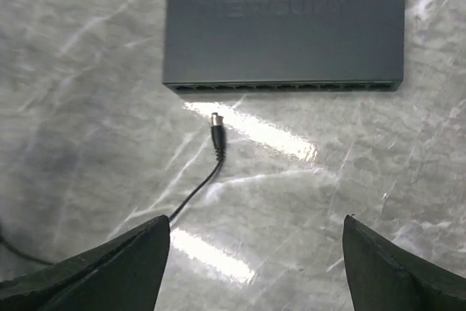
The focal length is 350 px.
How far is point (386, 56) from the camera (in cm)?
21.3
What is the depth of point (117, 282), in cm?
9.8
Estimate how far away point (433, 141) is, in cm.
23.1
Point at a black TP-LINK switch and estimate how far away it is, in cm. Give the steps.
Position in the image: (245, 32)
Opposite edges: (165, 33), (403, 33)
Apparent size = 403 − 165 = 238 px
Real size ≈ 15.7 cm
Depth = focal length × real size ÷ apparent size = 350 × 15.7 ÷ 238 = 23.1 cm
